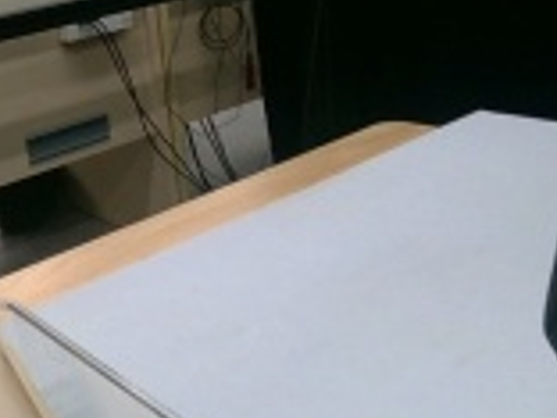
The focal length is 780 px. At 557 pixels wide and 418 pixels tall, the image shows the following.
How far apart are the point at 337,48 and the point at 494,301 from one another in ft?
4.099

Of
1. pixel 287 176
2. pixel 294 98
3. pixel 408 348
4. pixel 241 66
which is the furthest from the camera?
pixel 241 66

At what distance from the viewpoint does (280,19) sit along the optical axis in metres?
1.628

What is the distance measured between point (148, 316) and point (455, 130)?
0.373 m

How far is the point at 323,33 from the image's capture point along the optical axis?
162.7 cm

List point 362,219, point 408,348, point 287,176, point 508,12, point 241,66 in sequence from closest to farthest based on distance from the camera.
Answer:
point 408,348 < point 362,219 < point 287,176 < point 508,12 < point 241,66

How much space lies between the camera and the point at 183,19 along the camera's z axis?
1792 mm

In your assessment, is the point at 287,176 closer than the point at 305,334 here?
No

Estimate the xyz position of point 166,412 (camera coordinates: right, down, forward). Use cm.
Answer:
(-5.5, 9.8, 38.1)

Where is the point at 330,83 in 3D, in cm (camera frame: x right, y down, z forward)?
(10.2, -26.3, 167.5)

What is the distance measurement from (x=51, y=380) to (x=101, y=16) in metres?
0.982

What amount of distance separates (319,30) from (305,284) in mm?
1203

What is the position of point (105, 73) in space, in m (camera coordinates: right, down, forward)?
(-0.381, -0.300, 1.673)

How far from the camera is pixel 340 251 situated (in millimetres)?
529

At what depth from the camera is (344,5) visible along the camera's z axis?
5.327 feet

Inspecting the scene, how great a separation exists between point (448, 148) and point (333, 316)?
0.276 metres

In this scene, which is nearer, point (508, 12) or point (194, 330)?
point (194, 330)

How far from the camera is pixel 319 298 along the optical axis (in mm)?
476

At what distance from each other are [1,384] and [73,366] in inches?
4.36

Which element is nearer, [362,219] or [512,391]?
[512,391]

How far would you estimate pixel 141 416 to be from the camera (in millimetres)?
376

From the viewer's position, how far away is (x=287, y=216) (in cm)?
58.3

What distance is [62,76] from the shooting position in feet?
5.251
